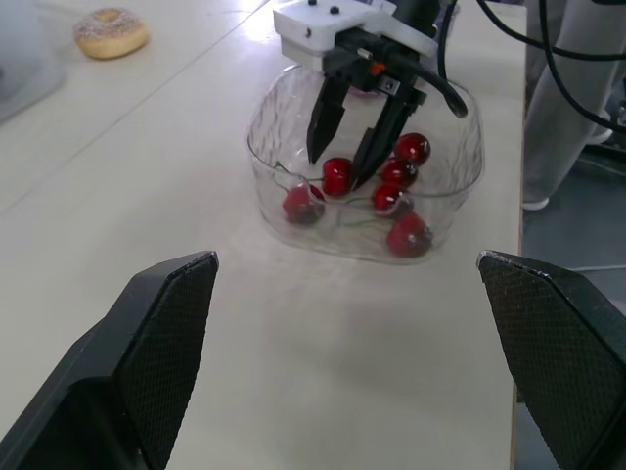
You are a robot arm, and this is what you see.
Checking: how far is the spot at column 551, row 446 from the spot at column 170, row 271 in centimetres?
Best guess: 8.1cm.
Checking: how far is the spot at column 124, row 44 from the spot at column 76, row 180 in centimetres?
approx 23.7cm
The spot at column 551, row 446 is how far from the camera in centimetres?
Maybe 7.2cm.
